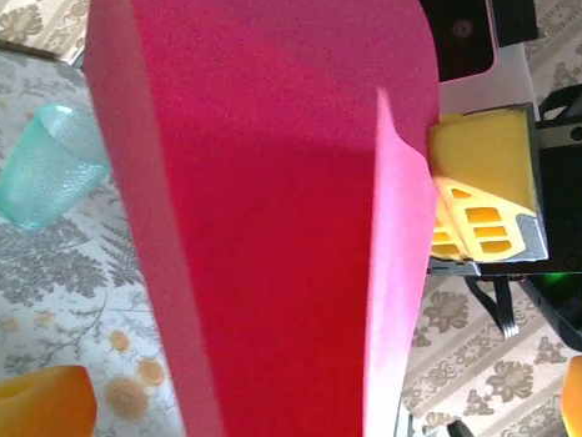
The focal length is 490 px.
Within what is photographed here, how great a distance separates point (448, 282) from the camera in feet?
2.336

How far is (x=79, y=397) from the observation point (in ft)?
0.305

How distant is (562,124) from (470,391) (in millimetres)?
649

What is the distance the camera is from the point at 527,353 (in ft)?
2.299

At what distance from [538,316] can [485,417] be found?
18.2cm

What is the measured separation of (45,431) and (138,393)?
357mm

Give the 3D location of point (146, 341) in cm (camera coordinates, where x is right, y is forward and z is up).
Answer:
(-13.4, 46.4, -11.5)

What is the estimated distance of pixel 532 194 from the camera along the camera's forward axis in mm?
132

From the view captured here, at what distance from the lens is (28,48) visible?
0.716 m

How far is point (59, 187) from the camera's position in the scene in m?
0.429

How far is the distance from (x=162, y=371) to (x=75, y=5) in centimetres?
55.8

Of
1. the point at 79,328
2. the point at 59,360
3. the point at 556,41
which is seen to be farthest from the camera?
the point at 556,41

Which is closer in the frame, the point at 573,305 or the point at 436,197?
the point at 436,197

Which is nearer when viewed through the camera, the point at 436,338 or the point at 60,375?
the point at 60,375

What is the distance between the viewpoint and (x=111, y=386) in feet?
1.309

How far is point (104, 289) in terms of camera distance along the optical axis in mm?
472

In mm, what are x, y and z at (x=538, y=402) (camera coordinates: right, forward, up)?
(370, 707, -275)

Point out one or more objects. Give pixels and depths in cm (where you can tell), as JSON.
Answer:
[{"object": "paper", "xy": [264, 220]}, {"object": "cup", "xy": [48, 164], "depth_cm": 41.3}]
